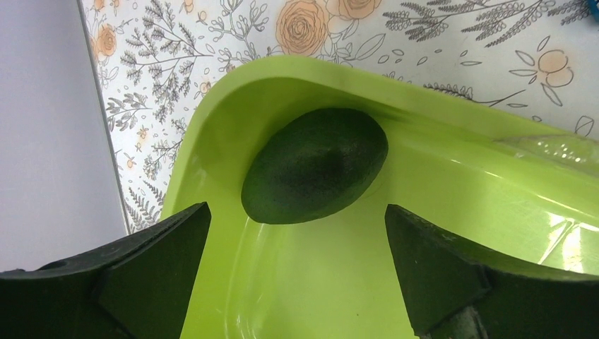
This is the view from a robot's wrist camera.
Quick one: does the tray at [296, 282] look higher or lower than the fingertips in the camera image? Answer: Lower.
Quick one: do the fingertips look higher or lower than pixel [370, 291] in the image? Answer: Higher.
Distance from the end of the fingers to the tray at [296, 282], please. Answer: 104 millimetres.
